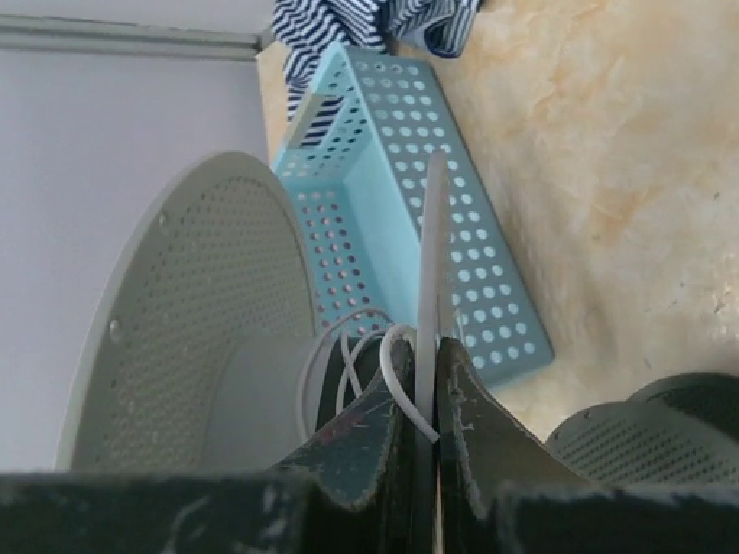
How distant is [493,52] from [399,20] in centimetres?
10.9

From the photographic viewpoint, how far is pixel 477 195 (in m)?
0.467

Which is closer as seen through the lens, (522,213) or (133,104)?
(522,213)

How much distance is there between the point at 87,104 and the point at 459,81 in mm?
529

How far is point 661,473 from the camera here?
28.5 centimetres

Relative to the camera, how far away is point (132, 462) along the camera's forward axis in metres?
0.134

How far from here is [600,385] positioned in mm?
400

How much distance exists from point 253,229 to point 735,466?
22.1cm

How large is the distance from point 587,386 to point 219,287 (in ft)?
1.011

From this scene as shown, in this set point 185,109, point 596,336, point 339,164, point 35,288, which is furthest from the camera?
point 185,109

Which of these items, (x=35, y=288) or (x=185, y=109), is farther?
(x=185, y=109)

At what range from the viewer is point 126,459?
0.133m

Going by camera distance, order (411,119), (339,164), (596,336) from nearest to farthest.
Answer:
(596,336) < (411,119) < (339,164)

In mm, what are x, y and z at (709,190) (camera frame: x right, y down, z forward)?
(181, -46, 312)

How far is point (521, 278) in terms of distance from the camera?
1.473ft

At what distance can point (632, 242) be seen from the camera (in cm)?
36.1

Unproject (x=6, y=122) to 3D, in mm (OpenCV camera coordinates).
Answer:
(-414, -179, 769)

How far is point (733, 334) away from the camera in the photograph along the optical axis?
1.020 feet

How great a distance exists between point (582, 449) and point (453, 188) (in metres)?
0.211

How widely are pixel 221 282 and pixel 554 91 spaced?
301 mm

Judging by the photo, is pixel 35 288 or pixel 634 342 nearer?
pixel 634 342

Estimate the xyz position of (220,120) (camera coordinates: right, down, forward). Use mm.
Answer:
(-201, -216, 886)

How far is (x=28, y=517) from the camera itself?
3.5 cm
